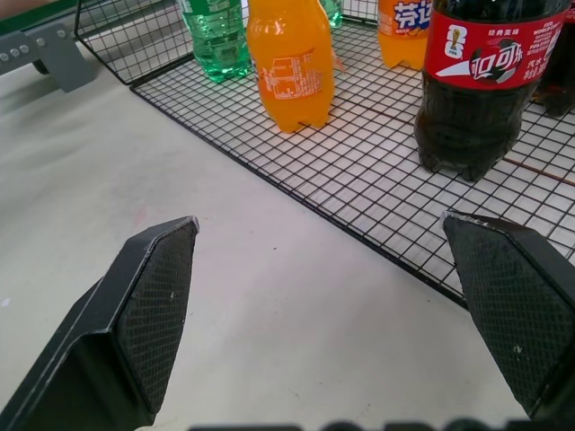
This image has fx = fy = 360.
Where along the depth axis is the spot at pixel (368,116), counting from the camera?
A: 12 inches
B: 17 inches
Answer:
A
Is the spot at pixel (260,158) or the spot at pixel (477,58) the nearer one?
A: the spot at pixel (260,158)
B: the spot at pixel (477,58)
Answer:
B
The spot at pixel (19,251) — depth?
A: 16 inches
B: 23 inches
C: 11 inches
Answer:
C
Compute the norm of the vector from the spot at pixel (368,116) to the spot at pixel (477,58).
A: 3 inches
B: 5 inches
Answer:
B
What's the depth of the spot at pixel (58,32) in this frame?
A: 9 inches
B: 16 inches
C: 5 inches
Answer:
B
closer to camera: the spot at pixel (135,328) or the spot at pixel (402,219)?
A: the spot at pixel (135,328)
B: the spot at pixel (402,219)
Answer:
A
